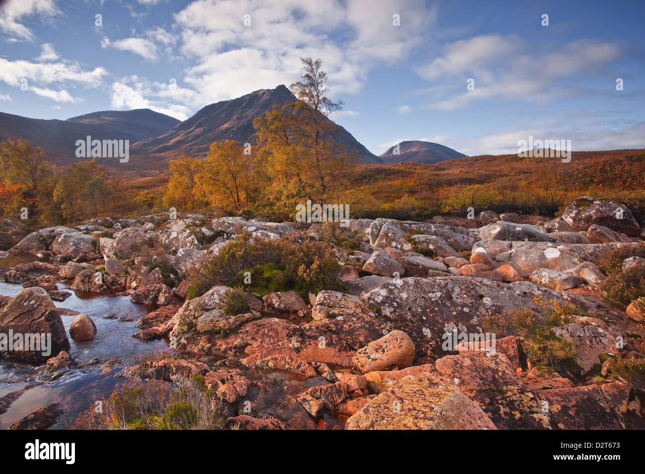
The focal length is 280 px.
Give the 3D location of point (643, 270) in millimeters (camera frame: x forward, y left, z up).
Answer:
(6188, -7085, -739)

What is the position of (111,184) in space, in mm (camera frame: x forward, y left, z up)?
(36781, 27611, 6862)

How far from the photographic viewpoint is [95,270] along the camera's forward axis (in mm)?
13109

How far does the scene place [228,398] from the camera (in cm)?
430

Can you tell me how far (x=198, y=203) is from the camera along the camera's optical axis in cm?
3616

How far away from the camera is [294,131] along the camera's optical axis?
2280 cm

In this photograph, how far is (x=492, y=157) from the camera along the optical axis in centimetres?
6938

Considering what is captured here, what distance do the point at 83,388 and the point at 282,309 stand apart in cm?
411

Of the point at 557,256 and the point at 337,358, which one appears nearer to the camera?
the point at 337,358

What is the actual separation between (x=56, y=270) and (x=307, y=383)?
55.7 ft

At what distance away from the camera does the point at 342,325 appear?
6.35 m

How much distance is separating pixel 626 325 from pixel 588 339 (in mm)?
1577

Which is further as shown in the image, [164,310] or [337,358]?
[164,310]

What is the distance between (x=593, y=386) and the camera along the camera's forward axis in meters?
3.69

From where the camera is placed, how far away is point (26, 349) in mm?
6211

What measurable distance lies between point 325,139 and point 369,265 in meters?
15.7

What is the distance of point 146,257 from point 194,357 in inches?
366

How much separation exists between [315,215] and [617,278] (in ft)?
57.8

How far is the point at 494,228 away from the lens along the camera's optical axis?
15.9m

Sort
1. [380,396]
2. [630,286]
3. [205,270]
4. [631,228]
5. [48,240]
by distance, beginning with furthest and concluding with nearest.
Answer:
[48,240] > [631,228] > [205,270] > [630,286] > [380,396]

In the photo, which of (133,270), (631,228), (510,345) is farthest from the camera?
(631,228)

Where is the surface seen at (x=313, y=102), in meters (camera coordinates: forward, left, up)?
(21.78, 0.67, 10.42)
